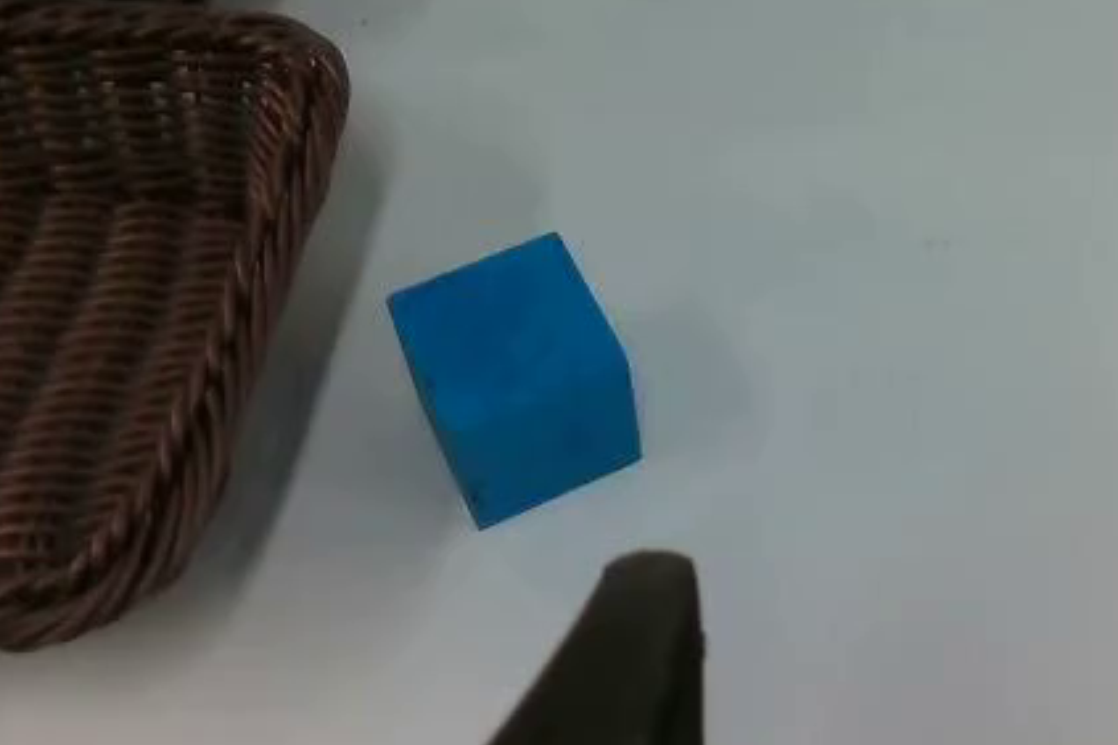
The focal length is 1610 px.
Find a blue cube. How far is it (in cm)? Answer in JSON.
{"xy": [519, 363], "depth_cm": 40.9}
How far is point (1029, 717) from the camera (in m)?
0.400
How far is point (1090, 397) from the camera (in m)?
0.460
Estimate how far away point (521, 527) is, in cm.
43.6
